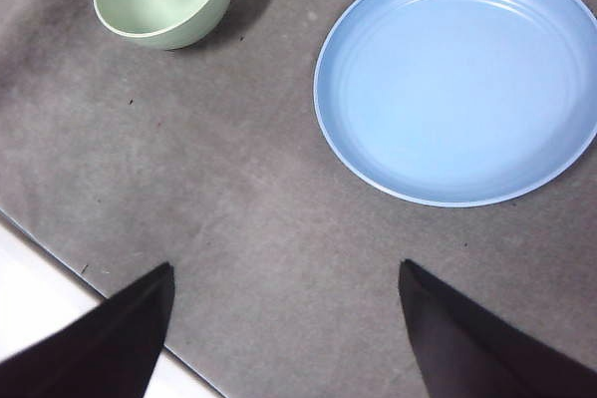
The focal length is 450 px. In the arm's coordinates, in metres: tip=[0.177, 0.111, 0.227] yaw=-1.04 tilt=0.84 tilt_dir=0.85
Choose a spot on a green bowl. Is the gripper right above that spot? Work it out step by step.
Green bowl: at (163, 7)
Spot straight below the gripper: (384, 332)
Error right in the image ≈ -0.182 m
Error up in the image ≈ 0.295 m
Image right, in the arm's axes = (cos(yaw), sin(yaw)) = (cos(-1.04), sin(-1.04)) = (0.506, -0.862)
Image up, in the arm's axes = (-sin(yaw), cos(yaw)) = (0.862, 0.506)
Move = error right × image right + error up × image up = -0.182 × (0.506, -0.862) + 0.295 × (0.862, 0.506) = (0.162, 0.306) m
Goal = tip + move = (0.177, 0.111) + (0.162, 0.306) = (0.339, 0.417) m
Length of the move = √(0.162² + 0.306²) = 0.346 m
Lined up (within 0.02 m)? 0.346 ≥ 0.02, so no
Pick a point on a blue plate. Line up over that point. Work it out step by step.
Blue plate: at (455, 79)
Spot straight below the gripper: (384, 332)
Error right in the image ≈ 0.070 m
Error up in the image ≈ 0.182 m
Image right, in the arm's axes = (cos(yaw), sin(yaw)) = (cos(-1.04), sin(-1.04)) = (0.506, -0.862)
Image up, in the arm's axes = (-sin(yaw), cos(yaw)) = (0.862, 0.506)
Move = error right × image right + error up × image up = 0.070 × (0.506, -0.862) + 0.182 × (0.862, 0.506) = (0.192, 0.032) m
Goal = tip + move = (0.177, 0.111) + (0.192, 0.032) = (0.369, 0.143) m
Length of the move = √(0.192² + 0.032²) = 0.195 m
Lined up to begin with (within 0.02 m)? 0.195 ≥ 0.02, so no
